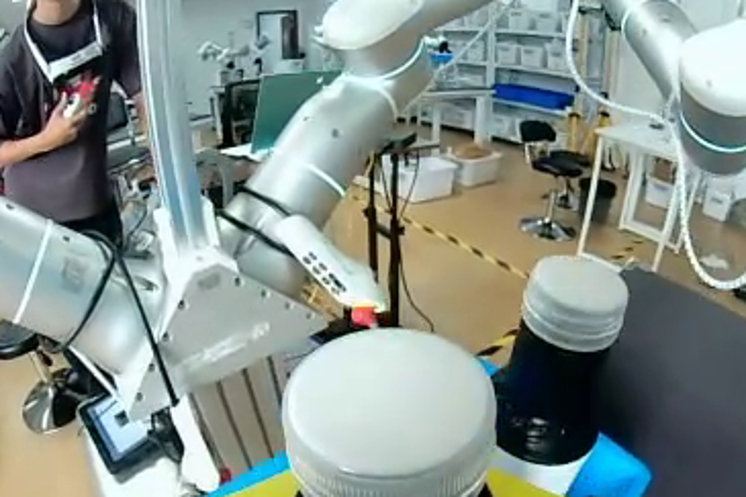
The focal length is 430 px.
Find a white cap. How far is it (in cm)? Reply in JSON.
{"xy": [389, 410], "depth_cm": 7.7}
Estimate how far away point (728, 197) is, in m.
2.951
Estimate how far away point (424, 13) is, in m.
0.450
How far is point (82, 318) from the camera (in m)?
0.357
